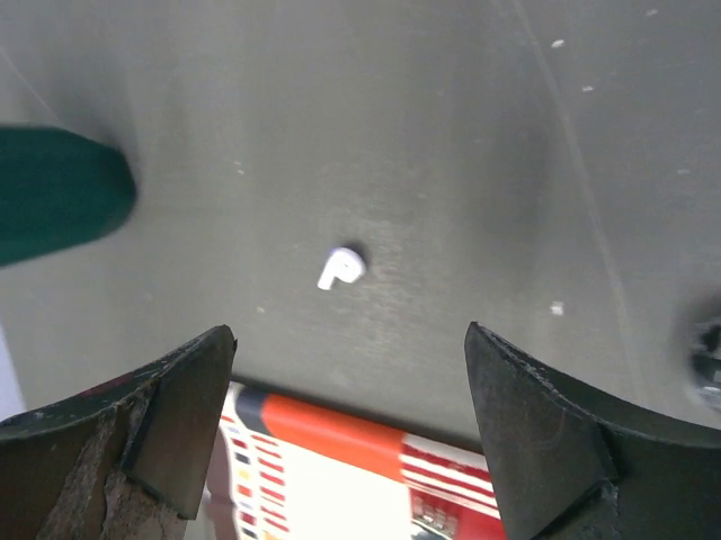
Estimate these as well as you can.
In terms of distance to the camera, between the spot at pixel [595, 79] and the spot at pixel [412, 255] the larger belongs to the spot at pixel [412, 255].
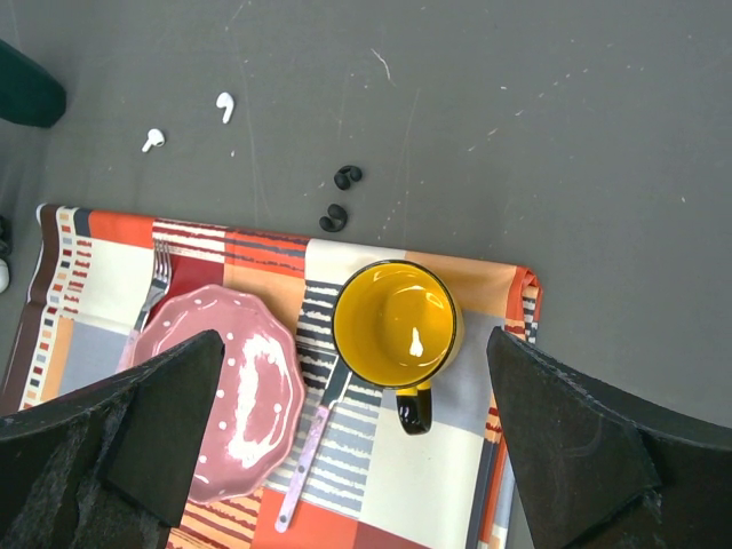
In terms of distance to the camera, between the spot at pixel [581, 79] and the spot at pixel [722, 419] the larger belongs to the spot at pixel [581, 79].
